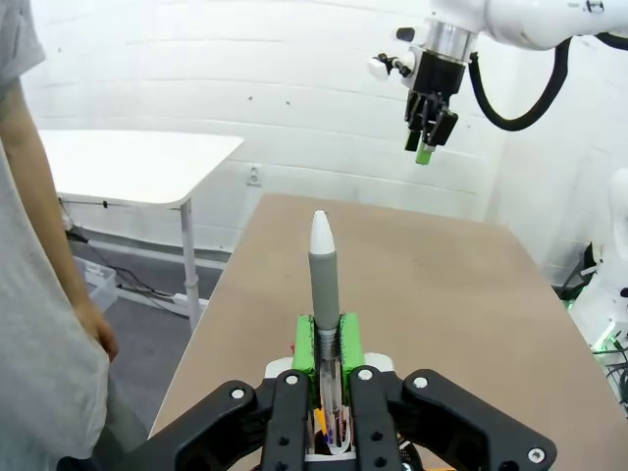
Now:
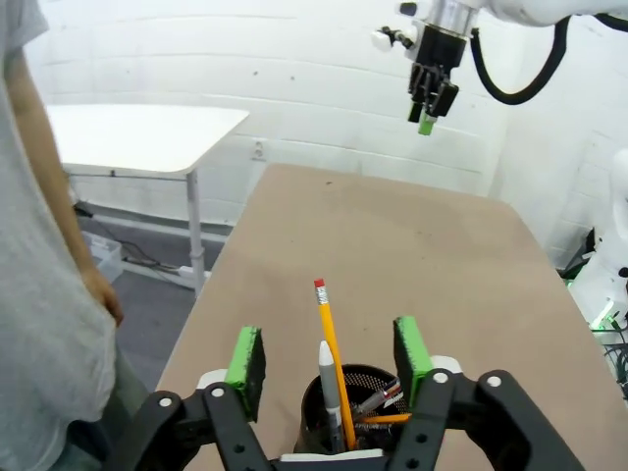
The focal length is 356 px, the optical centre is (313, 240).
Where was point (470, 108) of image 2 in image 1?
[466, 128]
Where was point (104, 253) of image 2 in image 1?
[99, 280]
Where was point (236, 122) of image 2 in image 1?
[231, 149]
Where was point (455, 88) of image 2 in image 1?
[454, 116]
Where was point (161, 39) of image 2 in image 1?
[155, 64]
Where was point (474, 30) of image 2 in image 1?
[473, 55]
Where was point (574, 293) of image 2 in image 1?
[575, 316]
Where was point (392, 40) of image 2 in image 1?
[389, 68]
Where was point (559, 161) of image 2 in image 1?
[556, 179]
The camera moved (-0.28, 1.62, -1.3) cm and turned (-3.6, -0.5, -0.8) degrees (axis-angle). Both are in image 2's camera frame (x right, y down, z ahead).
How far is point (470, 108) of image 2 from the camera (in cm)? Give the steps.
Match in image 1: (466, 128)
Lens distortion: too large to triangulate
Estimated depth ≈ 151.7 cm
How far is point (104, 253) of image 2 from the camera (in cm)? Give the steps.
Match in image 1: (99, 280)
Lens distortion: too large to triangulate
Estimated depth ≈ 163.1 cm
